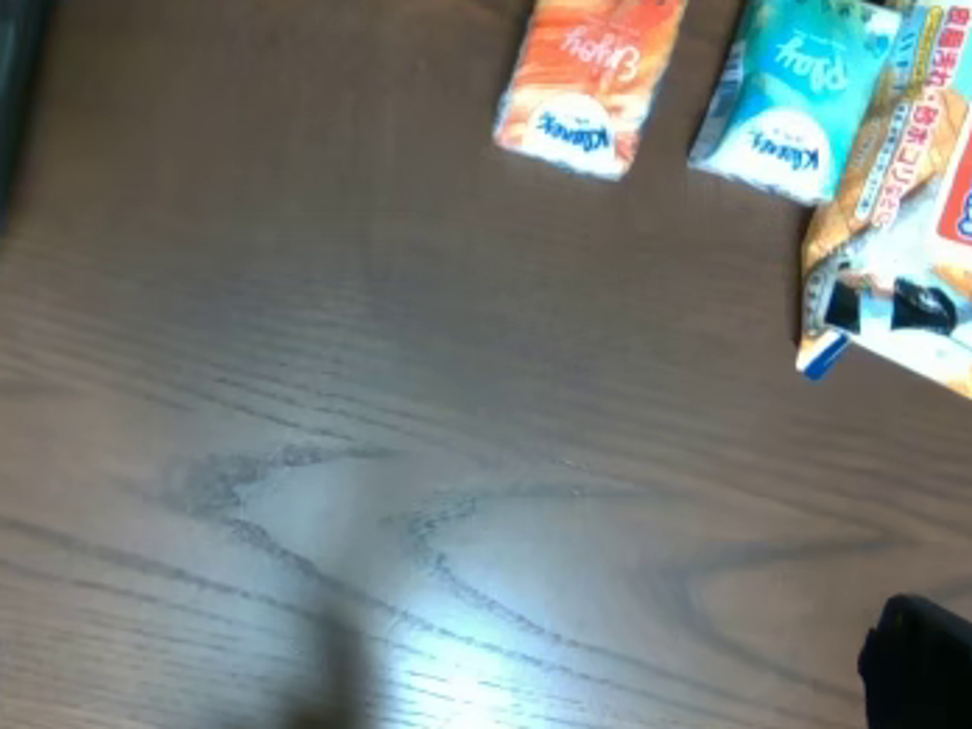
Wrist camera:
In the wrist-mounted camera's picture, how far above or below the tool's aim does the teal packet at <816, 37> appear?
Up: 0.024 m
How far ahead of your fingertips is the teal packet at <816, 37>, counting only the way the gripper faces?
0.268 m
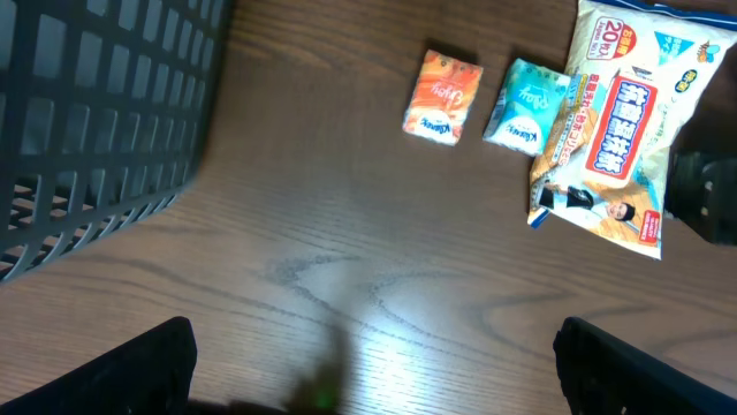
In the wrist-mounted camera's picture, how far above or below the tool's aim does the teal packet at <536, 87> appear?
Up: 0.024 m
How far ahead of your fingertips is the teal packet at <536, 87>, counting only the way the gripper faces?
0.269 m
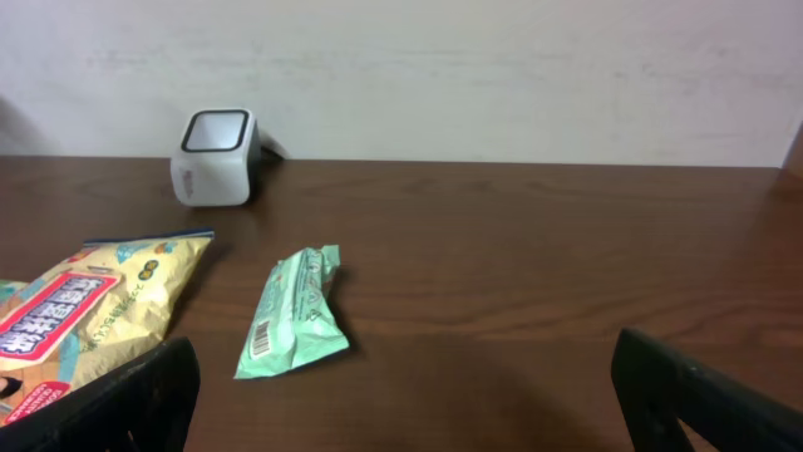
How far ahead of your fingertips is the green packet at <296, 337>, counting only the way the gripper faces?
0.149 m
